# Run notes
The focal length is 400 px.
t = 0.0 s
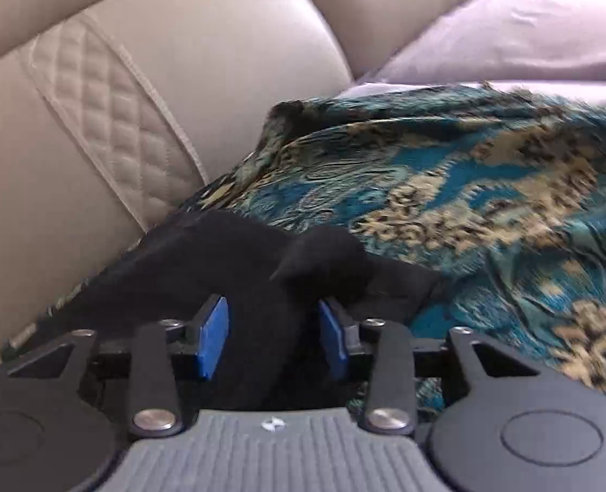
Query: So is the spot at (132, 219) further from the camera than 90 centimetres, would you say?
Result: No
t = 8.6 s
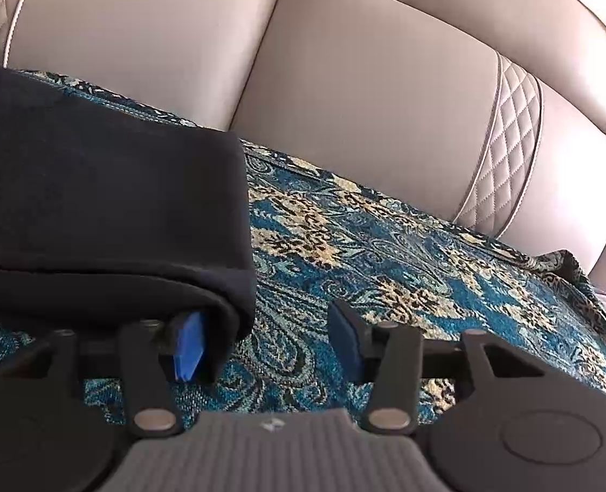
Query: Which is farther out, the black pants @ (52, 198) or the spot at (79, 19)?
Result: The spot at (79, 19)
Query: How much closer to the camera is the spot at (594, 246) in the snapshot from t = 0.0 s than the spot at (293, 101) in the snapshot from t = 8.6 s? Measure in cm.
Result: 31.0 centimetres
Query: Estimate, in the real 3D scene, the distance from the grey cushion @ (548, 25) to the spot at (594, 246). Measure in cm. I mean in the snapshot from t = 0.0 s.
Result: Roughly 42.3 centimetres
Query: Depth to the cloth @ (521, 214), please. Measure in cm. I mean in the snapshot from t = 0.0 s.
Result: Roughly 16.8 centimetres
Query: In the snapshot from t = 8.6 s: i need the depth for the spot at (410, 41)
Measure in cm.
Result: Roughly 43.4 centimetres
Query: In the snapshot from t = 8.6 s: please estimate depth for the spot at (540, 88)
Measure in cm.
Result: Roughly 48.0 centimetres
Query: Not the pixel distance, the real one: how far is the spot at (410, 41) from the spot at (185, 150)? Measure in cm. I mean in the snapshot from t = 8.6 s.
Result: Roughly 33.5 centimetres
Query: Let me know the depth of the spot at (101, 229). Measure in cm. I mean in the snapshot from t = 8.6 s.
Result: Roughly 15.5 centimetres
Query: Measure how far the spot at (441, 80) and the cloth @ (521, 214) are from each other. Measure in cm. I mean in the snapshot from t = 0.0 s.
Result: Roughly 33.6 centimetres
